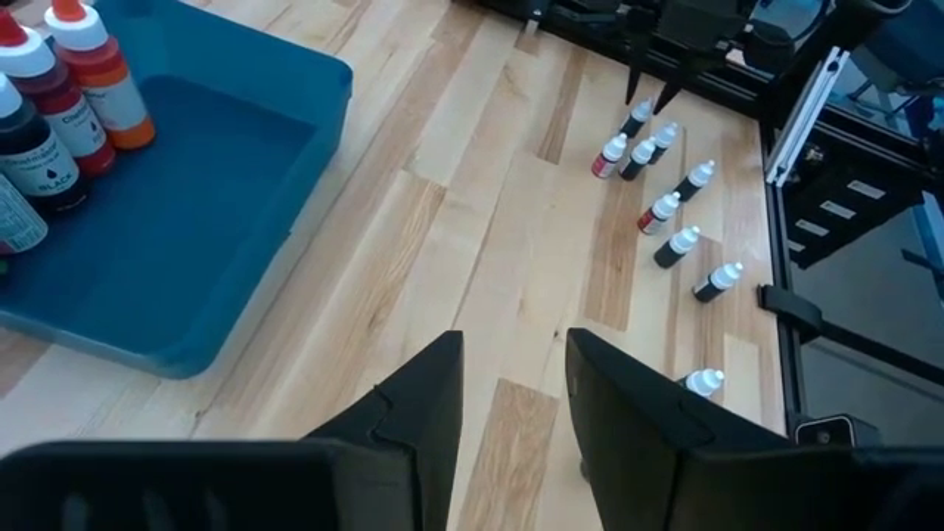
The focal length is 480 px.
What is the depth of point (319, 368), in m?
0.312
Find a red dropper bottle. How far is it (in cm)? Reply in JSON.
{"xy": [37, 73], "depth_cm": 27.2}
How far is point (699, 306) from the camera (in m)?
0.417
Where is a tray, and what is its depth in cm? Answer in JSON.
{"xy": [133, 288], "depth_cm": 30.8}
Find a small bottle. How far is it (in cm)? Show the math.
Pixel: (86, 46)
Opposite edges: (80, 84), (123, 58)
Apparent span = sqrt((123 - 80)^2 + (84 - 58)^2) = 50 px
Real span: about 3.1 cm
Depth = focal length * real span / apparent span = 480 * 3.1 / 50 = 29.8 cm
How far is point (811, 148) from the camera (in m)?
0.610
